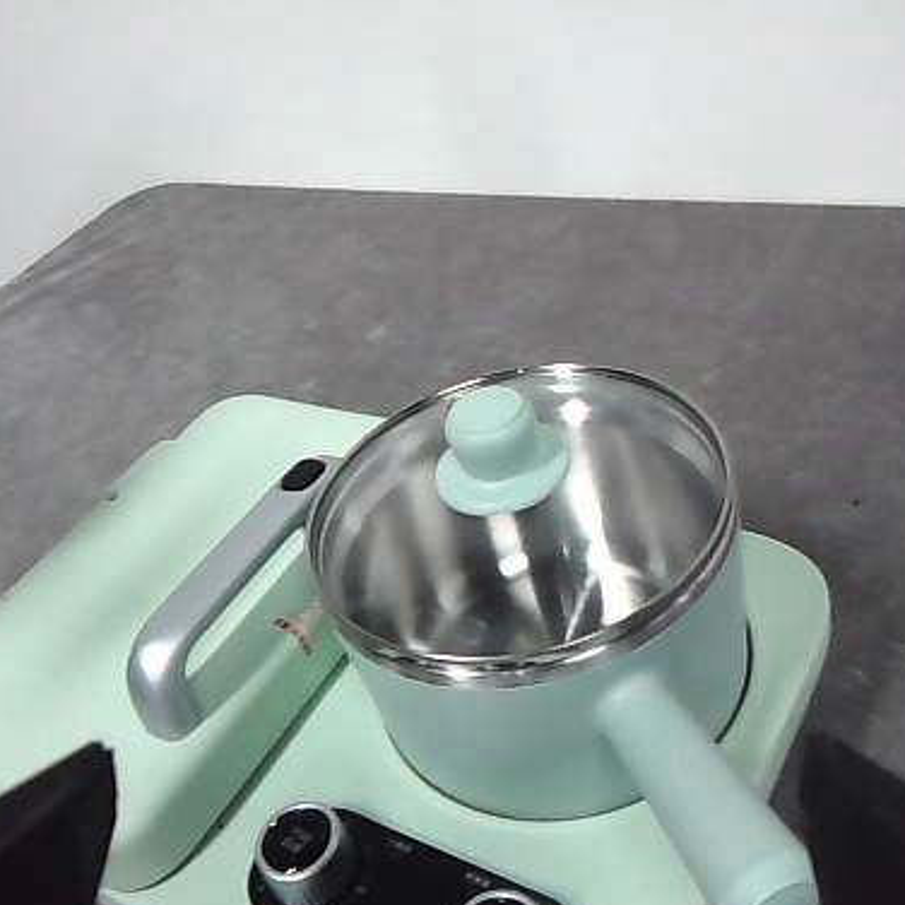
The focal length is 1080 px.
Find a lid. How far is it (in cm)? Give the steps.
Location: (513, 504)
Edge pixels: (320, 592), (726, 456)
Span in the image = √((726 − 320)² + (592 − 456)²) = 428 px
True span ≈ 15.1 cm
Distance from the camera = focal length × true span / span in the image = 1080 × 15.1 / 428 = 38.1 cm
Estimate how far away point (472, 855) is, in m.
0.392
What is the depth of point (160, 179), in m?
1.085
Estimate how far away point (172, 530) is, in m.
0.513
